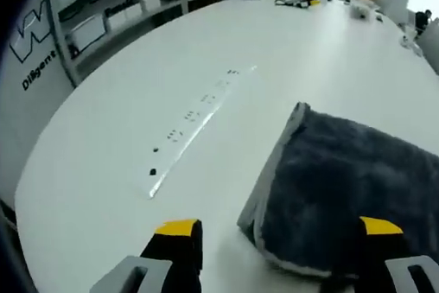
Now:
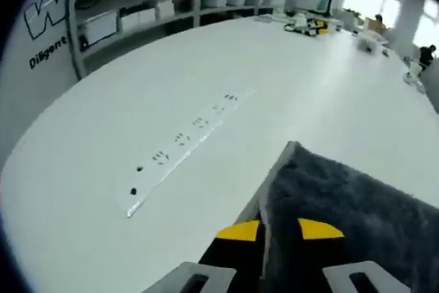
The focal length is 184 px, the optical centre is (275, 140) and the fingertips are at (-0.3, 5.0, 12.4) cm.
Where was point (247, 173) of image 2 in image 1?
[260, 137]
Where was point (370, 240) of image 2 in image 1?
[383, 189]
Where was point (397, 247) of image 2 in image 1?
[410, 195]
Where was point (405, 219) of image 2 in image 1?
[415, 170]
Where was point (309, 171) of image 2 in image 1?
[318, 130]
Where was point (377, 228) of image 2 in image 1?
[389, 178]
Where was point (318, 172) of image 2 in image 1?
[326, 130]
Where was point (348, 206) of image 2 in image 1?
[359, 158]
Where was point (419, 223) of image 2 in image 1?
[429, 174]
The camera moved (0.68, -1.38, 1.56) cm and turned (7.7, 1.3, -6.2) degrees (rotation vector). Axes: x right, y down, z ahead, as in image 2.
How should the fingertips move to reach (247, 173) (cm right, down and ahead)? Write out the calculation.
In image 1: (260, 137)
Lens distortion: too large to triangulate
Depth: about 21.9 cm
Right of the camera = (x - centre x) * depth / focal length = (247 - 275) * 21.9 / 184 = -3.3 cm
Down from the camera = (y - centre y) * depth / focal length = (173 - 140) * 21.9 / 184 = 3.9 cm
From the fingertips = (right, down, depth) - fingertips = (-3.3, 3.9, 21.9) - (-0.3, 5.0, 12.4) = (-3.0, -1.1, 9.5) cm
If I closed now, would that point be between the fingertips? no
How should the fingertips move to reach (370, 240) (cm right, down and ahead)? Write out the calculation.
In image 1: (383, 189)
Lens distortion: too large to triangulate
Depth: about 14.5 cm
Right of the camera: about 9.5 cm
Down from the camera: about 10.1 cm
From the fingertips = (right, down, depth) - fingertips = (9.5, 10.1, 14.5) - (-0.3, 5.0, 12.4) = (9.8, 5.1, 2.1) cm
If I closed now, would that point be between the fingertips? no
